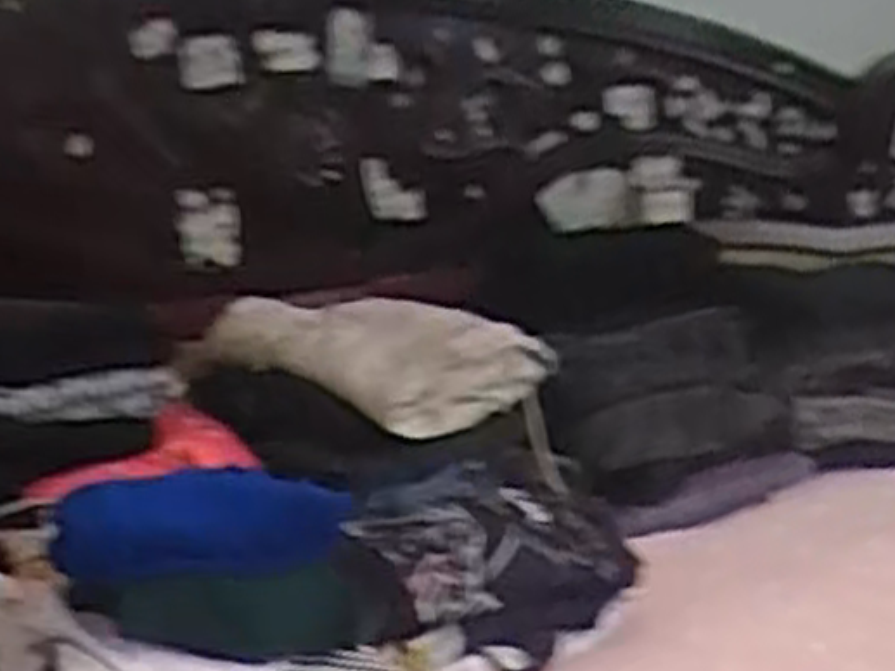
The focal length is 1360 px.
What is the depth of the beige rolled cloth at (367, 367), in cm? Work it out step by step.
Edge pixels: (205, 329), (532, 393)
True size ≈ 35.4 cm
Apparent size = √((532 − 205)² + (393 − 329)²) = 333 px
Depth = focal length × true size / apparent size = 1360 × 35.4 / 333 = 144.6 cm
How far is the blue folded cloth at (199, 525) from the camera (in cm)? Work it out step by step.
Edge pixels: (53, 535), (352, 510)
True size ≈ 21.6 cm
Apparent size = √((352 − 53)² + (535 − 510)²) = 300 px
Depth = focal length × true size / apparent size = 1360 × 21.6 / 300 = 97.9 cm
